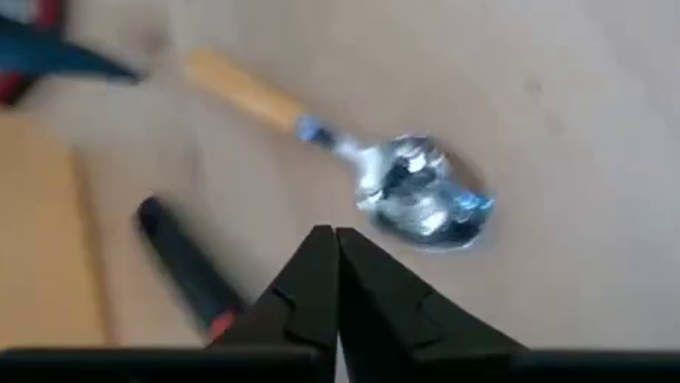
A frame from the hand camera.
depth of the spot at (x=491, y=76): 193 mm.
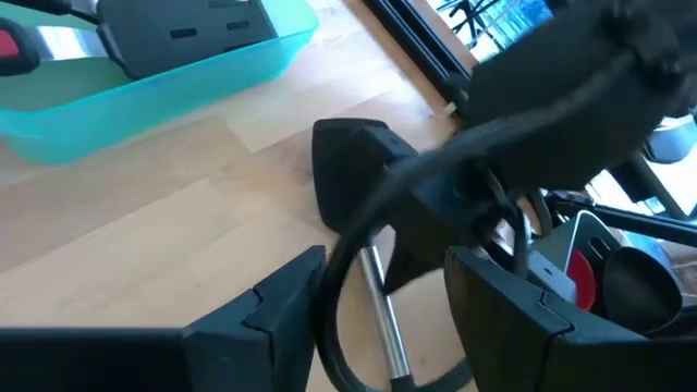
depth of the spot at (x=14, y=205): 211 mm.
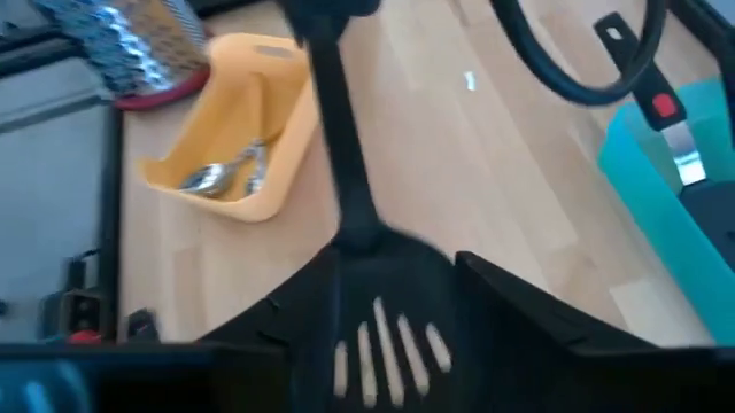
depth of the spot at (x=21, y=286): 416 mm.
